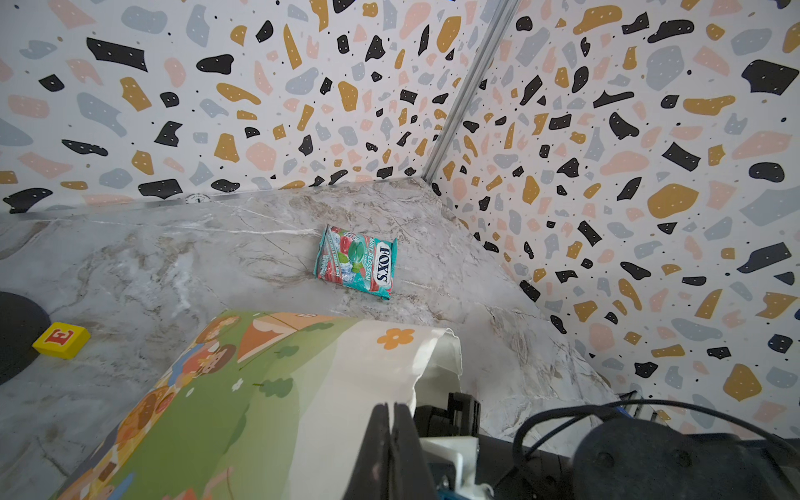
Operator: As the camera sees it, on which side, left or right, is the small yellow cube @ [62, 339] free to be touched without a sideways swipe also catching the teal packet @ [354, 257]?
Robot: Left
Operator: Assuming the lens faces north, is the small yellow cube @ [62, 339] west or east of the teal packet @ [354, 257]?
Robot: West
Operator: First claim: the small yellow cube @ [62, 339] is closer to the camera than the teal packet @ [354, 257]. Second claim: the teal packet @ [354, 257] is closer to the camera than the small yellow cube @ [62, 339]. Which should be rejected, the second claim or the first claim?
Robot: The second claim
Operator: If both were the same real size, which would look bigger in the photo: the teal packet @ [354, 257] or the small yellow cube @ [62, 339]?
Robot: The small yellow cube
